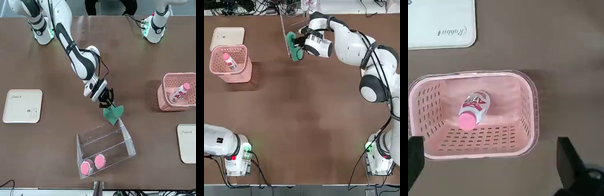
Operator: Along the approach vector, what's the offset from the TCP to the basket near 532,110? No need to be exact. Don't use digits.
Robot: Thirty-three centimetres
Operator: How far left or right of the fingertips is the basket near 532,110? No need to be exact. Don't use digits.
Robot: Six centimetres to the right
